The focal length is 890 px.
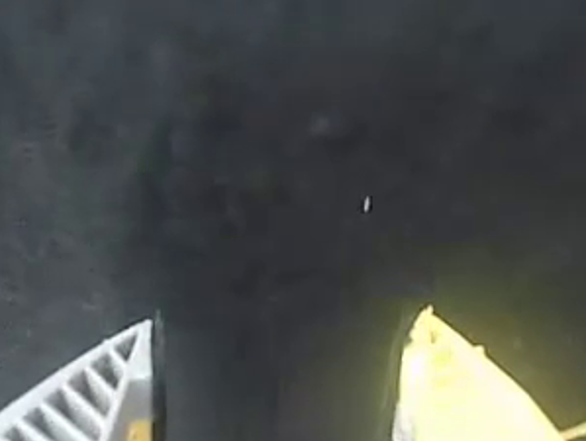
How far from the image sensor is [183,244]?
0.131 m

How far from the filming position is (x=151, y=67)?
0.416ft

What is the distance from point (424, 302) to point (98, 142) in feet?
0.175

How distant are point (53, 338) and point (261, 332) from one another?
3.1 cm

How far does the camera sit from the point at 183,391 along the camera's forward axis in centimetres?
13.4

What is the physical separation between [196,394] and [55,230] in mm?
32

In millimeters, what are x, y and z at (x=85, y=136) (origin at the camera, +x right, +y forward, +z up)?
(-30, 128, 12)

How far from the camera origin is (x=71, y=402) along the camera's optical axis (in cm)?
10.4

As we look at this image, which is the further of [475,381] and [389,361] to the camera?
[389,361]

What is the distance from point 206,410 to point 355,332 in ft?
0.083

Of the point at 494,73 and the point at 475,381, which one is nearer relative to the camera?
the point at 475,381

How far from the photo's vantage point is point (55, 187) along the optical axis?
0.128m

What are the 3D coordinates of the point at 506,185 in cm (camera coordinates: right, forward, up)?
(3.1, 13.2, 0.5)

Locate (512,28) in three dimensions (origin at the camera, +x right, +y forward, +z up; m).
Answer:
(0.031, 0.129, 0.027)

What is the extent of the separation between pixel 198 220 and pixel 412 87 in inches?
1.44

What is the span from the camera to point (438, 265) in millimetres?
133

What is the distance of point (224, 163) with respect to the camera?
0.424ft

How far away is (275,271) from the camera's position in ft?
0.432

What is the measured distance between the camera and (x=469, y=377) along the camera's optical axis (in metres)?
0.110

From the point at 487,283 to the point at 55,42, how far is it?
0.236ft
